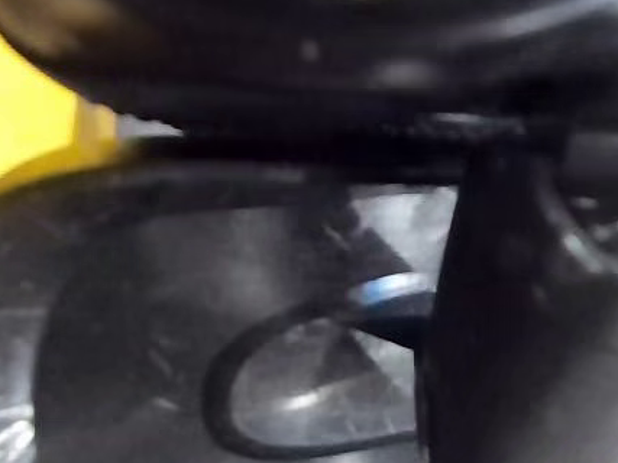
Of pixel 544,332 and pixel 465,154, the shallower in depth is pixel 544,332.
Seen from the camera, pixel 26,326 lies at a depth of 3 in.
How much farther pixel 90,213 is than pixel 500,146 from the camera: 1 in.
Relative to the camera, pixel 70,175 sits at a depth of 3 in.
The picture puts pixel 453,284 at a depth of 3 in.
